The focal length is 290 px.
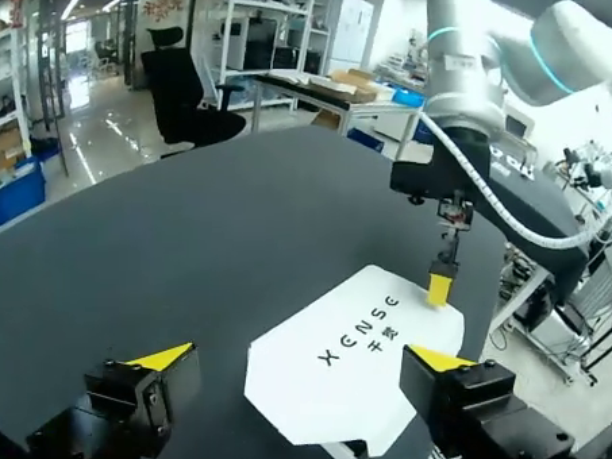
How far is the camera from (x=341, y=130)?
4.779ft

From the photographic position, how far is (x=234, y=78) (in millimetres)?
2728

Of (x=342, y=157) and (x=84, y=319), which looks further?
(x=342, y=157)

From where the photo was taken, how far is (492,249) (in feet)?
1.830

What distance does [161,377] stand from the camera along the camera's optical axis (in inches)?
2.88

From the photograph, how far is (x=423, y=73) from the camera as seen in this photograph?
3872mm

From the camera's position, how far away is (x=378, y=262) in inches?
17.30

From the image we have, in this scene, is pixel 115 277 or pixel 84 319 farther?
pixel 115 277

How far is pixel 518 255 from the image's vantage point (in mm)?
1762

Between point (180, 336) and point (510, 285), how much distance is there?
1.967 meters

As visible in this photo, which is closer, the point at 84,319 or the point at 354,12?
the point at 84,319

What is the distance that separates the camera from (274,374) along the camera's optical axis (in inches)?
9.43

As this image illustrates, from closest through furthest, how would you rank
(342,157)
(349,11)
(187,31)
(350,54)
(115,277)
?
1. (115,277)
2. (342,157)
3. (187,31)
4. (349,11)
5. (350,54)

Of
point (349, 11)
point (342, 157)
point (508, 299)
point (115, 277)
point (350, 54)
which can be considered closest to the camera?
point (115, 277)

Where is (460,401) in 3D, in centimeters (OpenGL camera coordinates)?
(4.6, -5.0, -6.4)

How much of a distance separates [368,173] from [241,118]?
55.05 inches

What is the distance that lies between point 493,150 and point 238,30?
255.7 centimetres

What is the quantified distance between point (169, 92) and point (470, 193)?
1860mm

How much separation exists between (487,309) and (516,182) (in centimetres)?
100.8

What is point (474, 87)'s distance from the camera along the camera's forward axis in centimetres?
24.8

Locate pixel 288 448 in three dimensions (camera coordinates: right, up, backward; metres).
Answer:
(-0.015, -0.205, -0.209)

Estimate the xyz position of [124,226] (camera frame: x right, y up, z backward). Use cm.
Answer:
(-29.3, 1.1, -39.6)

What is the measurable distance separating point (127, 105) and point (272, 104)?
6.794ft
